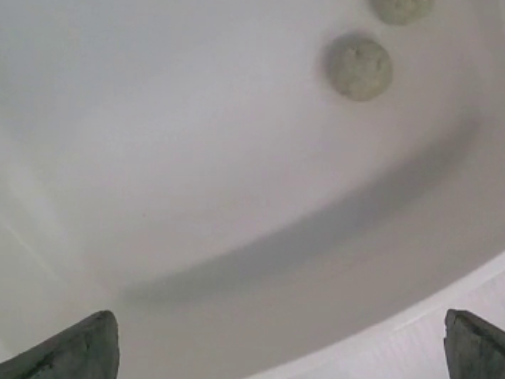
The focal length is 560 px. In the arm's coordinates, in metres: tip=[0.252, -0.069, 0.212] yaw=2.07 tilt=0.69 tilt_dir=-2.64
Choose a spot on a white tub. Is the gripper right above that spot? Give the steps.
White tub: pixel (87, 106)
Going straight down, the gripper lands at: (284, 227)
Error right in the image: about -0.117 m
Error up in the image: about 0.074 m
Image right, in the arm's axes = (cos(yaw), sin(yaw)) = (cos(2.07), sin(2.07)) = (-0.479, 0.878)
Image up, in the arm's axes = (-sin(yaw), cos(yaw)) = (-0.878, -0.479)
Move = error right * image right + error up * image up = -0.117 * (-0.479, 0.878) + 0.074 * (-0.878, -0.479) = (-0.009, -0.138) m
Goal = tip + move = (0.252, -0.069) + (-0.009, -0.138) = (0.243, -0.207) m
Length of the move = sqrt((-0.009)^2 + (-0.138)^2) = 0.138 m
Lined up (within 0.02 m)? 0.138 >= 0.02, so no
